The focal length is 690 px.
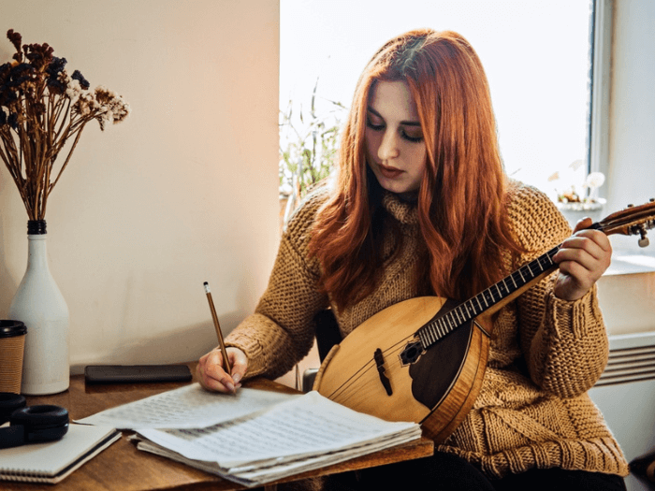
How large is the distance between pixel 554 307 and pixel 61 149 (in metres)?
0.98

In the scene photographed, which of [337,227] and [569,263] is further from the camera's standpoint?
[337,227]

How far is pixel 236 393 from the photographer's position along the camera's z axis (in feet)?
4.21

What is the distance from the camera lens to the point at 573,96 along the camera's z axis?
260cm

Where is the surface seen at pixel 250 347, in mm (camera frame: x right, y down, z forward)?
(-156, 206, 1405)

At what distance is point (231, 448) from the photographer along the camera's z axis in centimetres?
94

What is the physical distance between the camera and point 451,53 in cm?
138

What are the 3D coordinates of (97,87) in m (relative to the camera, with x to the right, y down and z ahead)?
(-0.45, -0.31, 1.37)

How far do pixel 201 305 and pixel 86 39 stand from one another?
632 millimetres

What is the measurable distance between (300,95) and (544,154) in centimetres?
99

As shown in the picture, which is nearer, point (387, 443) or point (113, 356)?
point (387, 443)

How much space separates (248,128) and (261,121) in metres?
0.04

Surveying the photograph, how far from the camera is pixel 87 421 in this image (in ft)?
3.61

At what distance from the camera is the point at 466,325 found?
3.88 feet

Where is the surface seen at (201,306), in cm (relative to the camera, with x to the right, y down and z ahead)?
(-30, 14, 163)

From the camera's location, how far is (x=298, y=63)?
216cm

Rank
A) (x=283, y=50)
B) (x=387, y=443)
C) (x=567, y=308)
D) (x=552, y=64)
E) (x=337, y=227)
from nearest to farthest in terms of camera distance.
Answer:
(x=387, y=443)
(x=567, y=308)
(x=337, y=227)
(x=283, y=50)
(x=552, y=64)

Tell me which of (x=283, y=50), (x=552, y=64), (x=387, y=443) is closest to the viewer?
(x=387, y=443)

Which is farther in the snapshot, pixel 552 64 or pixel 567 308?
pixel 552 64

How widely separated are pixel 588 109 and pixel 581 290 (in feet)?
5.35

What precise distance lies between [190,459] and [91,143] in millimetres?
816

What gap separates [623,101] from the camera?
2.53 m

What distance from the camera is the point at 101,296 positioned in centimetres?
152
